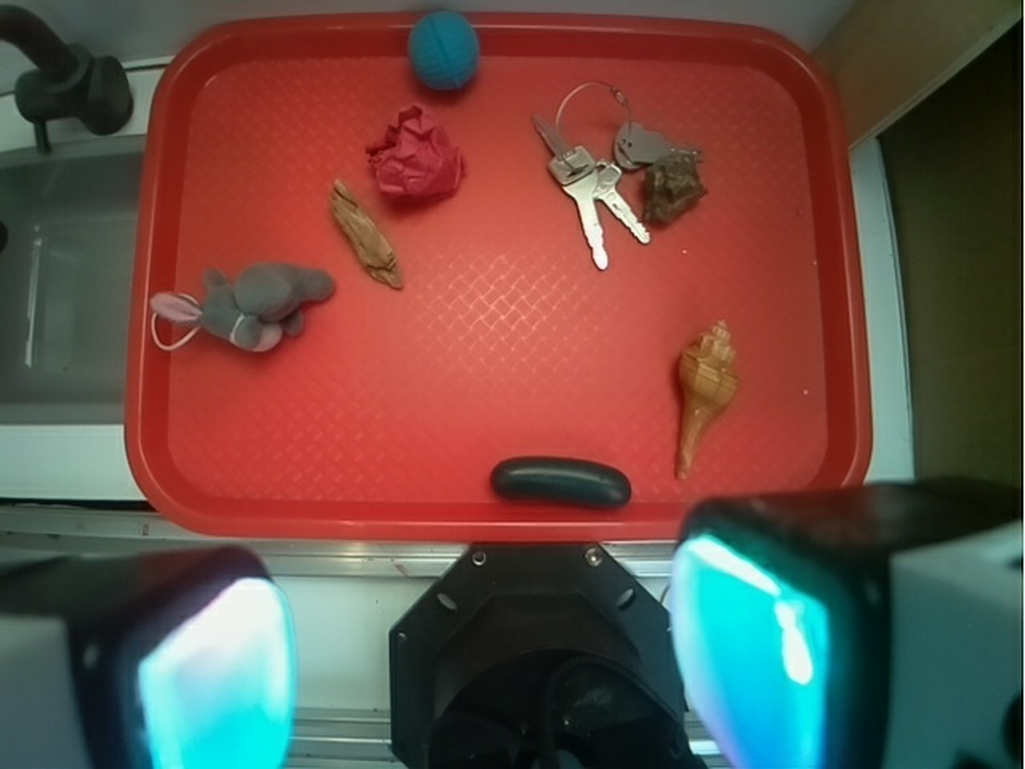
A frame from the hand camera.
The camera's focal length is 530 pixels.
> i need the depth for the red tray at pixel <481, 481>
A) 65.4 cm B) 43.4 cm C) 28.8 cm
C
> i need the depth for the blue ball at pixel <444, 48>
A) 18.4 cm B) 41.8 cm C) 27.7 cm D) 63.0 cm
C
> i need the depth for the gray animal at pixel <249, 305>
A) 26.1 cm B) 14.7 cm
A
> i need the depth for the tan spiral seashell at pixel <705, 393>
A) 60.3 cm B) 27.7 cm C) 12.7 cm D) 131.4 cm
B
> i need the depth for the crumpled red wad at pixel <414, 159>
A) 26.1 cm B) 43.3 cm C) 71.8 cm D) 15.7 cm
A
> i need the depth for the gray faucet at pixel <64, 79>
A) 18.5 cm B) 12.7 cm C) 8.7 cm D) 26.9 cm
D
